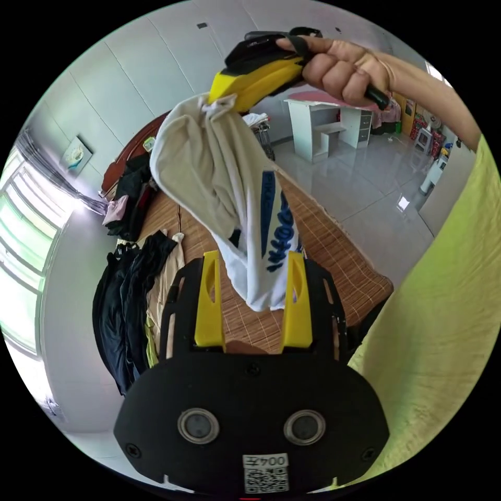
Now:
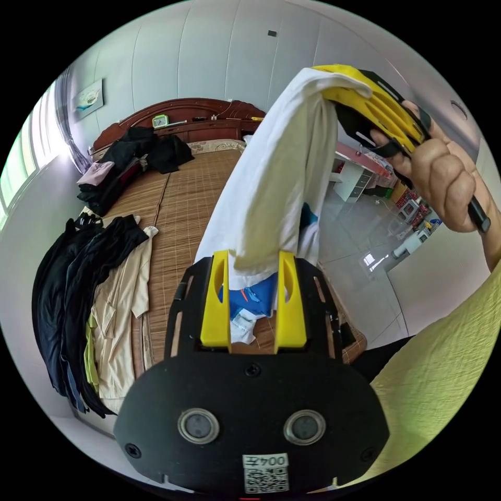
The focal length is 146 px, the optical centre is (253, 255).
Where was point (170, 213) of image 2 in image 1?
[189, 217]
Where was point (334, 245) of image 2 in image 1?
[356, 196]
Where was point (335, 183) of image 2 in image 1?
[339, 133]
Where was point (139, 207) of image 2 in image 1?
[163, 222]
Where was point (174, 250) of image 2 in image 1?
[200, 245]
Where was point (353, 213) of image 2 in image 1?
[370, 158]
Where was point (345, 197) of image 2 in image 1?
[354, 143]
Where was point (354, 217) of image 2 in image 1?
[370, 162]
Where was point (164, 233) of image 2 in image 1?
[189, 235]
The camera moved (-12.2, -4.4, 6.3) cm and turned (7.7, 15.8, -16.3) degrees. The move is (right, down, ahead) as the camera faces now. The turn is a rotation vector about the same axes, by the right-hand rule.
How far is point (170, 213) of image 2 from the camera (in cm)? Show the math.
Match in image 1: (189, 217)
Lens distortion: too large to triangulate
Depth by eye ≈ 82.9 cm
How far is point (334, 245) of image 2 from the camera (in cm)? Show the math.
Match in image 1: (356, 196)
Lens distortion: too large to triangulate
Depth by eye ≈ 165.3 cm
